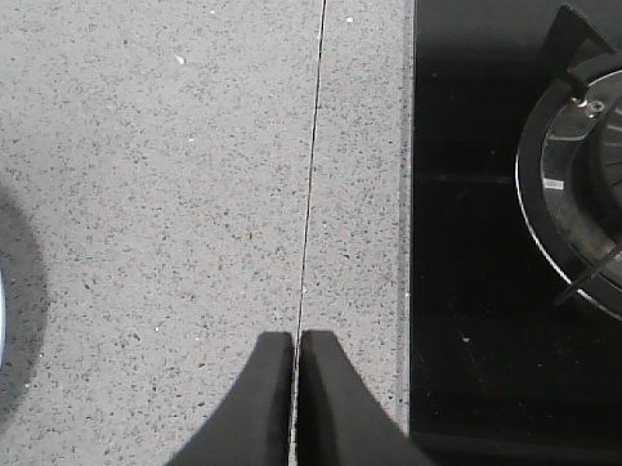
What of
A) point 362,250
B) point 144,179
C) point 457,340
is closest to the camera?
point 457,340

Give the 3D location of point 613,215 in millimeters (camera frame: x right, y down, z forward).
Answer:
(155, -9, 331)

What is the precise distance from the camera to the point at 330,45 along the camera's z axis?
42.2 cm

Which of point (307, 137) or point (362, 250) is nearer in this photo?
point (362, 250)

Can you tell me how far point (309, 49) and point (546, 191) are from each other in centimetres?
17.7

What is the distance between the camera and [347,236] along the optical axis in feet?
1.21

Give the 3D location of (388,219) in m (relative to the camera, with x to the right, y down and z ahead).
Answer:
(0.045, -0.008, 0.371)

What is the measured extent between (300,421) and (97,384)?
10.48 inches

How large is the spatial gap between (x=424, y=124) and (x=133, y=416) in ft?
0.78

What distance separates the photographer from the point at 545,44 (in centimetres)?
38.7

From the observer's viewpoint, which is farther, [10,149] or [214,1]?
[214,1]

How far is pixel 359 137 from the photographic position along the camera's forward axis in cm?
39.4

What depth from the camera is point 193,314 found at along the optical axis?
1.161ft

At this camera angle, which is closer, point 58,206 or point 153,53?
point 58,206

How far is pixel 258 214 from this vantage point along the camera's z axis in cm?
37.6

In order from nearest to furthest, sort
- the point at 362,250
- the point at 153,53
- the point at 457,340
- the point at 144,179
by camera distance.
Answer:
the point at 457,340
the point at 362,250
the point at 144,179
the point at 153,53

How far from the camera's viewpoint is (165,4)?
440 mm

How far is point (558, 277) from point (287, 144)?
17.3 centimetres

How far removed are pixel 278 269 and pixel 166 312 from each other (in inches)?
2.63

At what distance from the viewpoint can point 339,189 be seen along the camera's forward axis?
0.38 metres

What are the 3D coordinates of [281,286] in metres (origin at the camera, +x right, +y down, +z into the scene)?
(-0.017, 0.030, 0.358)

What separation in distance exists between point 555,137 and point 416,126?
0.261 feet

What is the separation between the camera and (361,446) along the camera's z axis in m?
0.08
